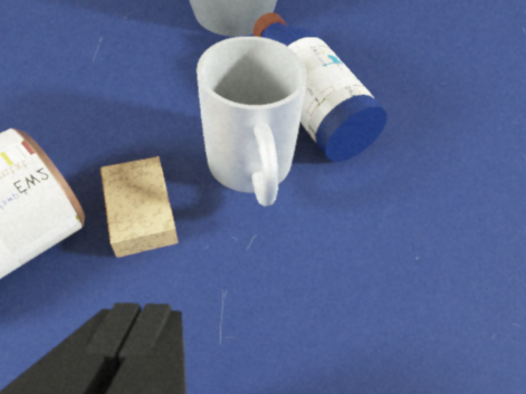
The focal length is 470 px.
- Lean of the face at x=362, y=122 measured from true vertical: 0 degrees
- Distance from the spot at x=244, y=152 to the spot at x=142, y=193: 76mm
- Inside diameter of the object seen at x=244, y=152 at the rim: 65mm
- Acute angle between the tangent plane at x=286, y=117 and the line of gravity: 1 degree
